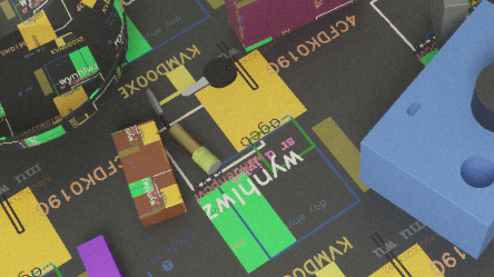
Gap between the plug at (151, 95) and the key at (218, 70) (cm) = 2
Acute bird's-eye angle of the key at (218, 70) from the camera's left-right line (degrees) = 32
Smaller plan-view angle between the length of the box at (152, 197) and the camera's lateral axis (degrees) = 71
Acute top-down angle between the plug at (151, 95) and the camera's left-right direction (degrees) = 63
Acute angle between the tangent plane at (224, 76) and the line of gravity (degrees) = 89
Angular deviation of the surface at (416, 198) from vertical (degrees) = 0
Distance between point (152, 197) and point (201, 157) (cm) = 5
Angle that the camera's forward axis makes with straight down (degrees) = 30
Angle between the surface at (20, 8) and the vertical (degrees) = 51
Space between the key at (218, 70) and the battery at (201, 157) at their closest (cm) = 3
